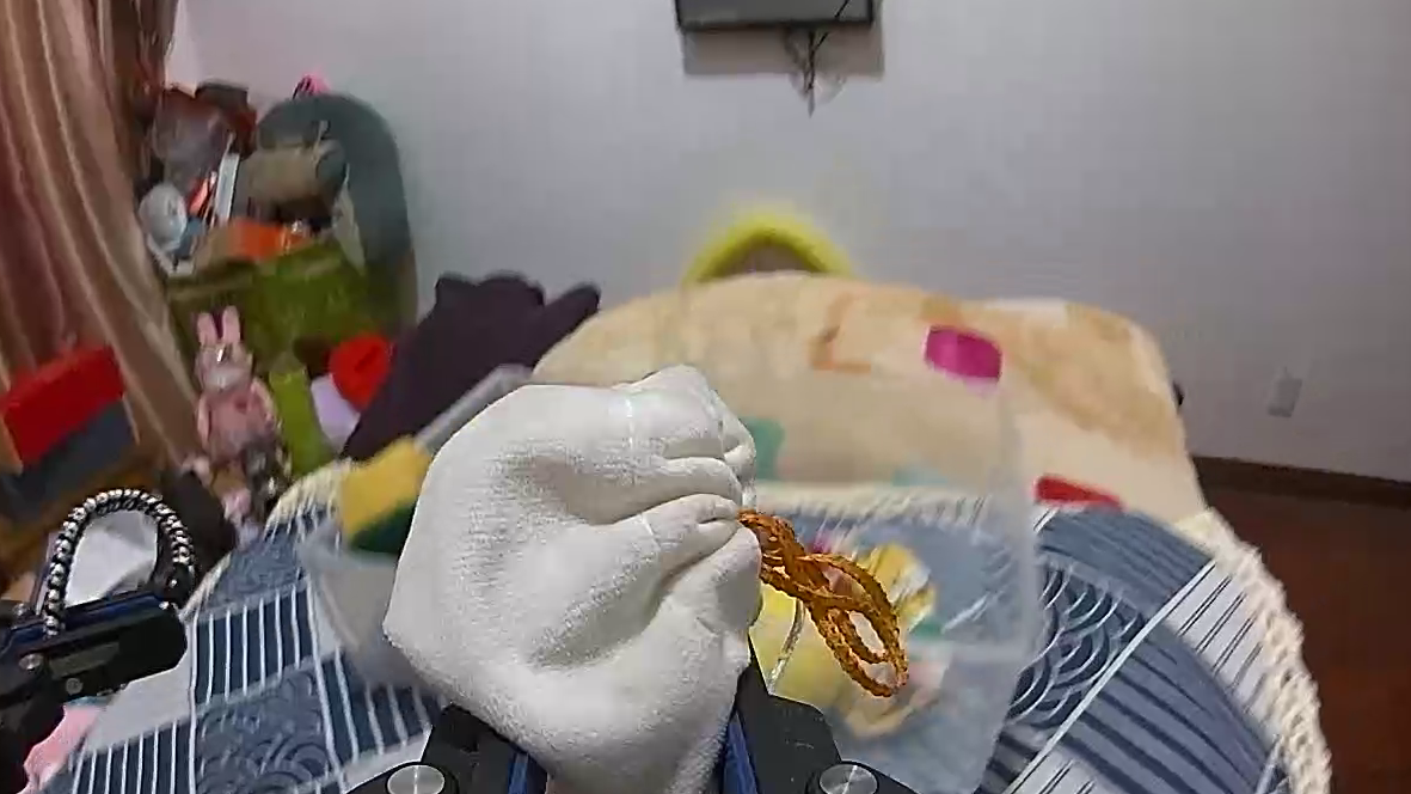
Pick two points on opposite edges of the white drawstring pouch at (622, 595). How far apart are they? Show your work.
Real size ≈ 4.9 cm
Edge pixels: (403, 549), (751, 622)
Apparent size = √((751 − 403)² + (622 − 549)²) = 356 px
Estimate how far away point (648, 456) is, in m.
0.101
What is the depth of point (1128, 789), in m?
0.172
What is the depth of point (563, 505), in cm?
9.8
